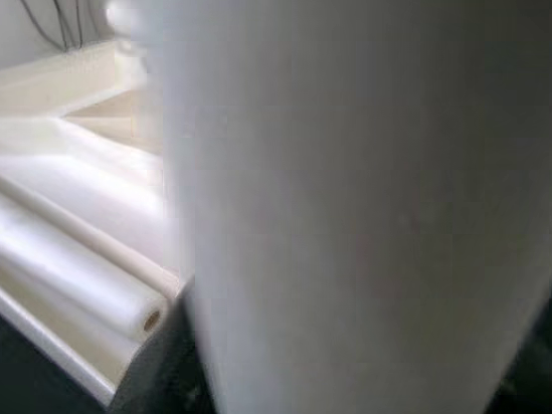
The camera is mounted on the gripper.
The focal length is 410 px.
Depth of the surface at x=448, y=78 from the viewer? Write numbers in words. forty-three millimetres
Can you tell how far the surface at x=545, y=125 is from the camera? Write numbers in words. forty-six millimetres
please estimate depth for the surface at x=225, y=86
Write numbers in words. forty-nine millimetres
